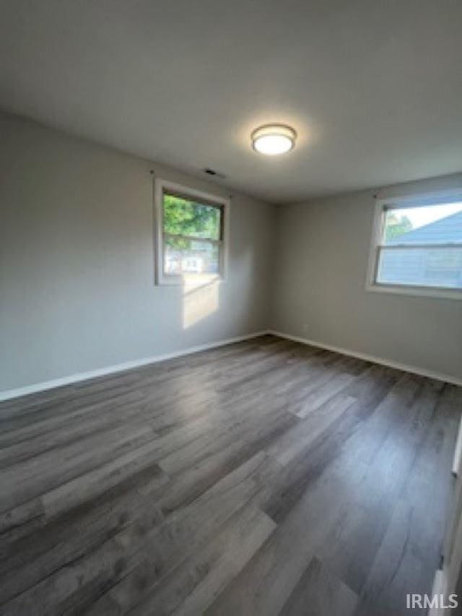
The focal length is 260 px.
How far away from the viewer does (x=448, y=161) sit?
268 cm

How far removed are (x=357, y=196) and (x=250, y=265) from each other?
6.26 feet

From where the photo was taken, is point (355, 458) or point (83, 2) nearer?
point (83, 2)

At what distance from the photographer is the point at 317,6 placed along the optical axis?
120 centimetres

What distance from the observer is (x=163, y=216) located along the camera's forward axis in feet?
10.7

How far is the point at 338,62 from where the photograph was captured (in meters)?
1.50

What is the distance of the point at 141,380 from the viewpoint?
2881 mm

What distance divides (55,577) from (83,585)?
0.44 ft

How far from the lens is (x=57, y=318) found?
2.61 metres

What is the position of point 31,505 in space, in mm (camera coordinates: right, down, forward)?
(-1070, 1056, 1391)

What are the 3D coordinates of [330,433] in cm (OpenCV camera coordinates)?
(79, 100, 206)

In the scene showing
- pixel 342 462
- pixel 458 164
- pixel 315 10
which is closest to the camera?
pixel 315 10

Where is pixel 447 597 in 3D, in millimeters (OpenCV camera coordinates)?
(706, 945, 847)

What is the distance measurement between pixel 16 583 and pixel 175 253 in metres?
3.07

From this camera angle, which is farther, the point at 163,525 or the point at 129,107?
the point at 129,107

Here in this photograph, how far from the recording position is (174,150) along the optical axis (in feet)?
8.98

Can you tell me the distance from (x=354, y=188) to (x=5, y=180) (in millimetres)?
3990

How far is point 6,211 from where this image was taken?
2.25 meters

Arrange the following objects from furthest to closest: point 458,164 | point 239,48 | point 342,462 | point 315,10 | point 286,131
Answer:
point 458,164 > point 286,131 > point 342,462 > point 239,48 > point 315,10

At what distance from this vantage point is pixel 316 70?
157 cm

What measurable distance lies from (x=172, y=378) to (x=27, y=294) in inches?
64.2

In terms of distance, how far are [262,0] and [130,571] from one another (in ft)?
8.44

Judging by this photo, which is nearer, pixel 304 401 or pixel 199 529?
pixel 199 529
